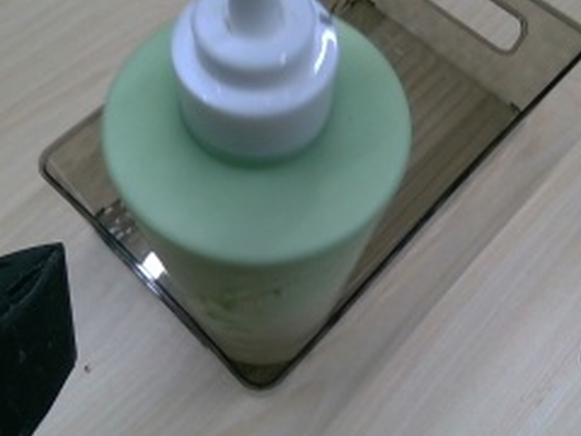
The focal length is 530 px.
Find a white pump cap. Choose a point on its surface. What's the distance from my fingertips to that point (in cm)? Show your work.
Where the fingertips would meet: at (325, 270), depth ≈ 11.4 cm
White pump cap: at (252, 49), depth ≈ 10.1 cm
Forward = object depth − fingertip depth = 10.1 − 11.4 = -1.3 cm
Right of the fingertips ≈ -1.5 cm
Down from the fingertips ≈ -4.3 cm
Total distance = √(forward² + right² + down²) = √((-1.3)² + (-1.5)² + (-4.3)²) = 4.7 cm
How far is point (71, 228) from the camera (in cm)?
32.0
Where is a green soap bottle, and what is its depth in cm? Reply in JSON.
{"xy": [257, 132], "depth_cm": 11.1}
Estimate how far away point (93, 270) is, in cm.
31.1
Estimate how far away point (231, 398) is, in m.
0.287
